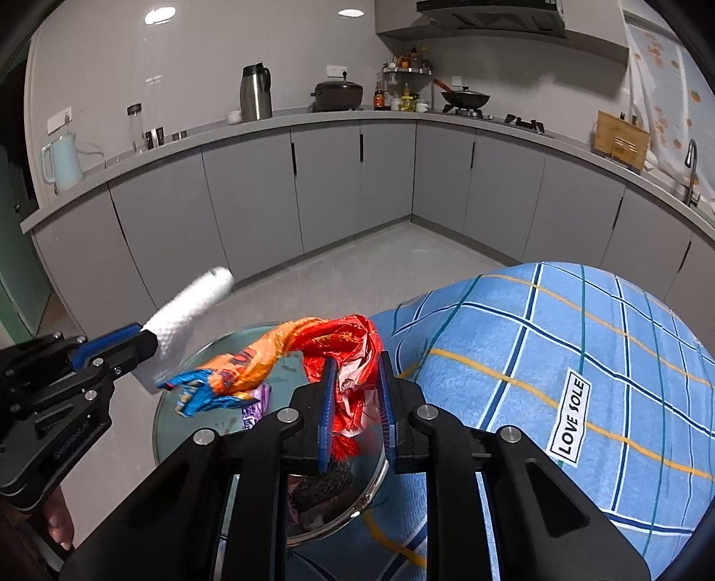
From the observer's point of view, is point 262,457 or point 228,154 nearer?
point 262,457

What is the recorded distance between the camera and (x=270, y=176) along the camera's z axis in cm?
107.4

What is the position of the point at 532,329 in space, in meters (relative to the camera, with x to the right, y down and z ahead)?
(0.185, 0.037, 0.242)

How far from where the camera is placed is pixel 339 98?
4.171 ft

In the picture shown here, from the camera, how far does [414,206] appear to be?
177.8 centimetres

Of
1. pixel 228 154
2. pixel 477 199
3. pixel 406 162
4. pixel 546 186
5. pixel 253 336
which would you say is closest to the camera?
pixel 253 336

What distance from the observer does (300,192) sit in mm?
1213

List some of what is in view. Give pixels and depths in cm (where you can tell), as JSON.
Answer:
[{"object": "blue checked cloth", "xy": [558, 357], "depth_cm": 21.1}, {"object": "bowl", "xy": [178, 420]}]

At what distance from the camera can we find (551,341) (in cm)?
22.8

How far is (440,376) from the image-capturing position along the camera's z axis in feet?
0.697

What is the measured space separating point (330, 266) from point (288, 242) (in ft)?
0.872

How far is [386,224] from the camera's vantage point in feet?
5.726

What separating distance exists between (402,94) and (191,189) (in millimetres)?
1782

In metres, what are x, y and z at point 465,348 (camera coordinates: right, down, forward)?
(0.101, 0.050, 0.232)

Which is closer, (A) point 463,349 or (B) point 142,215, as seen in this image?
(A) point 463,349

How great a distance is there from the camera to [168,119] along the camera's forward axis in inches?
40.20

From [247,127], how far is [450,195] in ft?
3.873

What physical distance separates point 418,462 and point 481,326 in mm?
219
